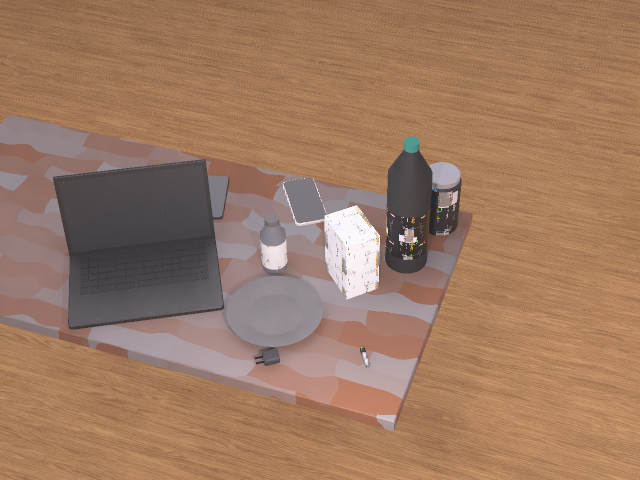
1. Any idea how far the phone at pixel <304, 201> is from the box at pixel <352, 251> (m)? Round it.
0.3
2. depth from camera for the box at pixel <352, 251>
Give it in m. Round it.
2.0
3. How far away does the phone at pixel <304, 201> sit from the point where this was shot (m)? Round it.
2.3
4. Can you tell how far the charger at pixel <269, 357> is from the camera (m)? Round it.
2.0
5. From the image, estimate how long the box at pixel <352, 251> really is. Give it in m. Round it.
0.2
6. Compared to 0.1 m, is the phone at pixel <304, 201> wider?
no
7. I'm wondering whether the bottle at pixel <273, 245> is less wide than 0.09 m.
yes
